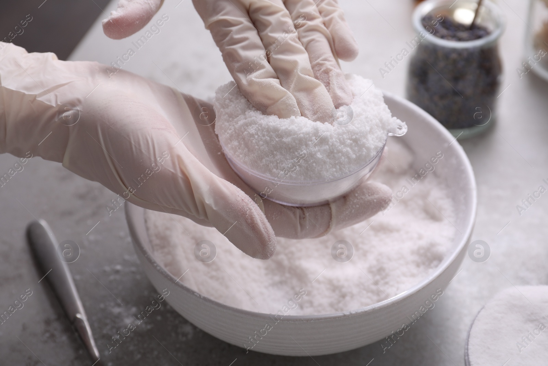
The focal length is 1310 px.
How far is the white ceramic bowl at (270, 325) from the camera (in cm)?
67.7
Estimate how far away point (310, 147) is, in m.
0.67
